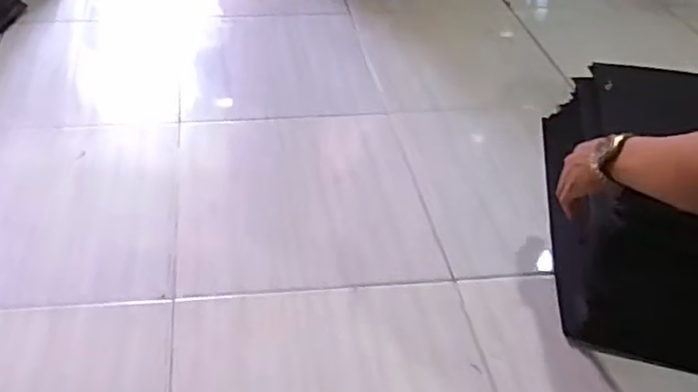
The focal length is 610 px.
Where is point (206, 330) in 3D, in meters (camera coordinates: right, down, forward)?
(-0.187, 0.176, 0.788)

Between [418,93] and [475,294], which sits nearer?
[475,294]

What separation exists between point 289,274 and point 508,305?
30.3 cm

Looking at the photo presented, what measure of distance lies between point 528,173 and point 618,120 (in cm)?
15.9

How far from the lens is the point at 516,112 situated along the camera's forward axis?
1.187 metres

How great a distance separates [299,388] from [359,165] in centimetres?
41.6

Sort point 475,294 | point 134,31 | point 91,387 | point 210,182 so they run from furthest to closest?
point 134,31 > point 210,182 > point 475,294 > point 91,387

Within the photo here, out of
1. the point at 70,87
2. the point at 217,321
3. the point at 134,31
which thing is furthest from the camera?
the point at 134,31

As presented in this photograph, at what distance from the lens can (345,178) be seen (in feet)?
3.368

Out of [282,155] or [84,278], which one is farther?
[282,155]

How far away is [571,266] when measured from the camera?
89.8cm

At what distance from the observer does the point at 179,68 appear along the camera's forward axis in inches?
47.88

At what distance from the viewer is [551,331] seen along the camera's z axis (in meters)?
0.852

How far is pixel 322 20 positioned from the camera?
1.352 m

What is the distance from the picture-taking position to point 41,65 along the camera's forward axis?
46.25 inches

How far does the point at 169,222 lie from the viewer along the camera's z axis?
0.923 meters

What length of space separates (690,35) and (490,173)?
2.066 feet

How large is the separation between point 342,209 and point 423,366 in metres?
0.286

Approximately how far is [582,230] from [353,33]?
2.185 feet

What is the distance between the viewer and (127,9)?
1367mm

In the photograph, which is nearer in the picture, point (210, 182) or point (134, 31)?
point (210, 182)

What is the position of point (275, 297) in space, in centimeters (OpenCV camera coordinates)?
(-10.3, 14.0, 84.1)

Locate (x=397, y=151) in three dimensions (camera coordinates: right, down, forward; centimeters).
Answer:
(8.1, -7.8, 107.2)
